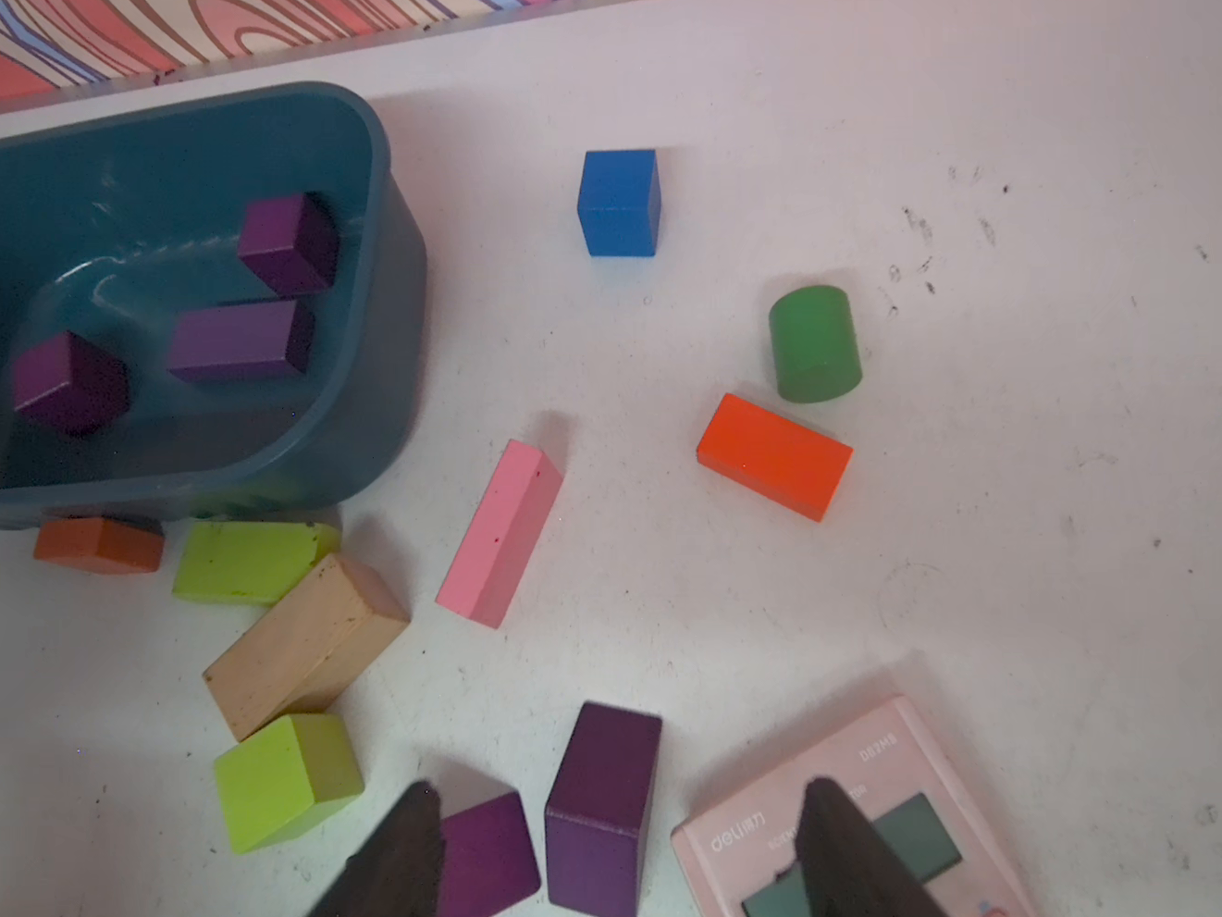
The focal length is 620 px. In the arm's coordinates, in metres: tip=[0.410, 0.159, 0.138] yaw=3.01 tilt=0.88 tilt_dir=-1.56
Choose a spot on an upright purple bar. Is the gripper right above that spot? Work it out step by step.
Upright purple bar: pixel (603, 811)
Where the gripper would land: (680, 780)
Error right in the image ≈ -0.021 m
Error up in the image ≈ -0.008 m
Image right, in the arm's axes = (cos(yaw), sin(yaw)) = (cos(3.01), sin(3.01)) = (-0.991, 0.131)
Image up, in the arm's axes = (-sin(yaw), cos(yaw)) = (-0.131, -0.991)
Move = error right * image right + error up * image up = -0.021 * (-0.991, 0.131) + (-0.008) * (-0.131, -0.991) = (0.022, 0.005) m
Goal = tip + move = (0.410, 0.159) + (0.022, 0.005) = (0.432, 0.164) m
Distance to move = sqrt(0.022^2 + 0.005^2) = 0.023 m
Lined up (within 0.02 m)? 0.023 >= 0.02, so no
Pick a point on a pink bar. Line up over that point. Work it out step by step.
Pink bar: pixel (501, 534)
Where the gripper would land: (680, 780)
Error right in the image ≈ -0.058 m
Error up in the image ≈ 0.073 m
Image right, in the arm's axes = (cos(yaw), sin(yaw)) = (cos(3.01), sin(3.01)) = (-0.991, 0.131)
Image up, in the arm's axes = (-sin(yaw), cos(yaw)) = (-0.131, -0.991)
Move = error right * image right + error up * image up = -0.058 * (-0.991, 0.131) + 0.073 * (-0.131, -0.991) = (0.048, -0.080) m
Goal = tip + move = (0.410, 0.159) + (0.048, -0.080) = (0.458, 0.079) m
Distance to move = sqrt(0.048^2 + (-0.080)^2) = 0.093 m
Lined up to begin with (within 0.02 m)? 0.093 >= 0.02, so no
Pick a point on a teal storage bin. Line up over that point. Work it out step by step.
Teal storage bin: pixel (393, 321)
Where the gripper would land: (680, 780)
Error right in the image ≈ -0.105 m
Error up in the image ≈ 0.152 m
Image right, in the arm's axes = (cos(yaw), sin(yaw)) = (cos(3.01), sin(3.01)) = (-0.991, 0.131)
Image up, in the arm's axes = (-sin(yaw), cos(yaw)) = (-0.131, -0.991)
Move = error right * image right + error up * image up = -0.105 * (-0.991, 0.131) + 0.152 * (-0.131, -0.991) = (0.084, -0.164) m
Goal = tip + move = (0.410, 0.159) + (0.084, -0.164) = (0.494, -0.005) m
Distance to move = sqrt(0.084^2 + (-0.164)^2) = 0.184 m
Lined up to begin with (within 0.02 m)? 0.184 >= 0.02, so no
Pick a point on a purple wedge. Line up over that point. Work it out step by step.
Purple wedge: pixel (483, 855)
Where the gripper would land: (680, 780)
Error right in the image ≈ -0.062 m
Error up in the image ≈ -0.021 m
Image right, in the arm's axes = (cos(yaw), sin(yaw)) = (cos(3.01), sin(3.01)) = (-0.991, 0.131)
Image up, in the arm's axes = (-sin(yaw), cos(yaw)) = (-0.131, -0.991)
Move = error right * image right + error up * image up = -0.062 * (-0.991, 0.131) + (-0.021) * (-0.131, -0.991) = (0.064, 0.013) m
Goal = tip + move = (0.410, 0.159) + (0.064, 0.013) = (0.474, 0.172) m
Distance to move = sqrt(0.064^2 + 0.013^2) = 0.065 m
Lined up to begin with (within 0.02 m)? 0.065 >= 0.02, so no
